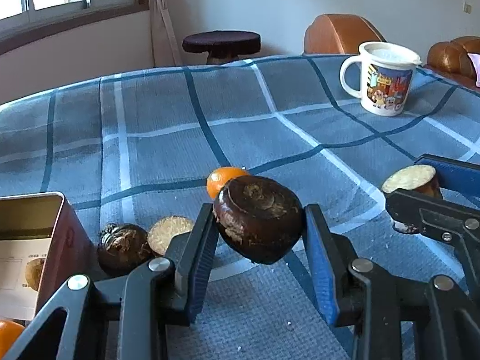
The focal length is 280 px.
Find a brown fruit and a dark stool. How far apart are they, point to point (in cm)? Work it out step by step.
Brown fruit: at (258, 214), depth ~ 10.4 cm
Dark stool: at (223, 46), depth ~ 197.9 cm
Offset in the image plane ~ 75.7 cm
Depth offset = 197.9 - 10.4 = 187.5 cm
Total distance = sqrt(offset in the image plane**2 + depth offset**2) = sqrt(75.7**2 + 187.5**2) = 202.2 cm
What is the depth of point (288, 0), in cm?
224.0
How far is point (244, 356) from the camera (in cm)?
12.1
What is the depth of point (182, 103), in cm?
36.5
